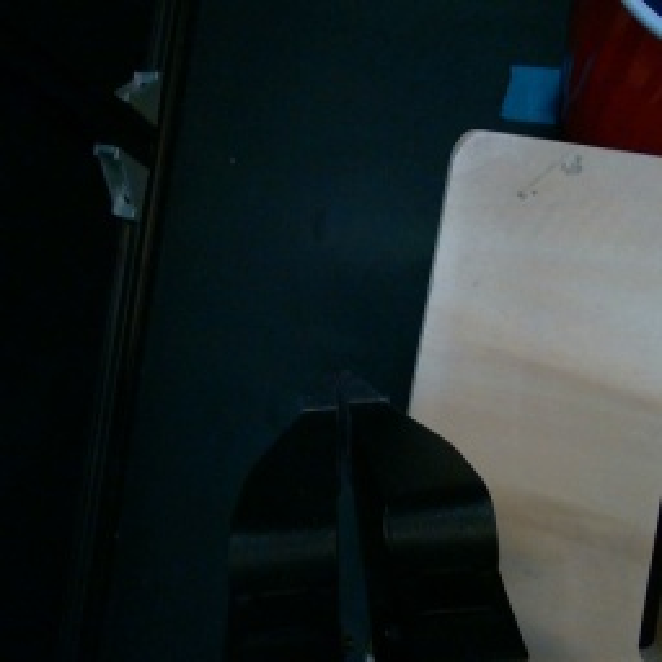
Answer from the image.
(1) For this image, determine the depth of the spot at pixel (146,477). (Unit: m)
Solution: about 0.340 metres
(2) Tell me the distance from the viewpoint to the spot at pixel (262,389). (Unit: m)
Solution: about 0.319 metres
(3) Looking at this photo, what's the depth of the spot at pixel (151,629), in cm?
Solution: about 33.2 centimetres
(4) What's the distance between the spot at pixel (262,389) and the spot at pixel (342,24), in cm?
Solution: about 22.5 centimetres
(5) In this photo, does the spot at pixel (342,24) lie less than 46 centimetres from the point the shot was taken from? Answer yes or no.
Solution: yes
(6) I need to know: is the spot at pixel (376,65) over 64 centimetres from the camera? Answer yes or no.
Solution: no
